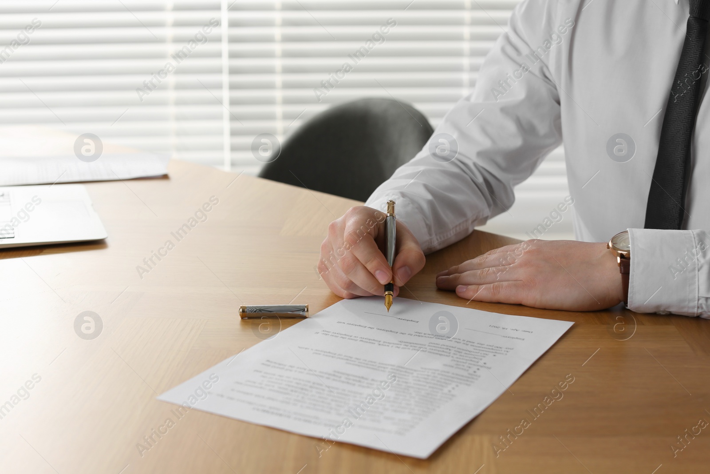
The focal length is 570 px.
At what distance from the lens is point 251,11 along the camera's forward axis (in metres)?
2.30

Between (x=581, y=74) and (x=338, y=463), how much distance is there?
902mm

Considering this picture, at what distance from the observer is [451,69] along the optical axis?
2.33 m

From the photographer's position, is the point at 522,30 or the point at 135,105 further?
the point at 135,105

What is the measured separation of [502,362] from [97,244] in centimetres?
73

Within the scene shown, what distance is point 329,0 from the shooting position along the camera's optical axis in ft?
7.50

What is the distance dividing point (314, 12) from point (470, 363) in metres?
1.99

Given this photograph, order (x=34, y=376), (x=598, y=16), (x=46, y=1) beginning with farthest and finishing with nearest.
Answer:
(x=46, y=1) → (x=598, y=16) → (x=34, y=376)

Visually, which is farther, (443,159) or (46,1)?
(46,1)

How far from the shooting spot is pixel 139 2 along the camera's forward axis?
89.7 inches

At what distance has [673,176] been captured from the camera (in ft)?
3.04

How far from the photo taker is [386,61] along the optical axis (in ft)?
7.59

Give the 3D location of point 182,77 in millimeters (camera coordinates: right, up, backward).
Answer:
(-717, 663, -2379)

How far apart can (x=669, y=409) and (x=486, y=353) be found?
0.60 ft

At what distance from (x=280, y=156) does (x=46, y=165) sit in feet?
1.98

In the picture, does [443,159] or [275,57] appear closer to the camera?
[443,159]

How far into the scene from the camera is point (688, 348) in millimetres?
663

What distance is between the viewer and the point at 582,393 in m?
0.57

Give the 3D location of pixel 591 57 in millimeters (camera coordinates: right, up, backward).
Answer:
(442, 334, -1069)

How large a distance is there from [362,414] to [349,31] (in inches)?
80.3

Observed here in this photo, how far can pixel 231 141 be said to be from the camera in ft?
7.91

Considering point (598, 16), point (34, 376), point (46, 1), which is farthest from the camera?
point (46, 1)

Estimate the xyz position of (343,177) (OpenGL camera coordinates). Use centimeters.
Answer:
(-3, 17, -168)
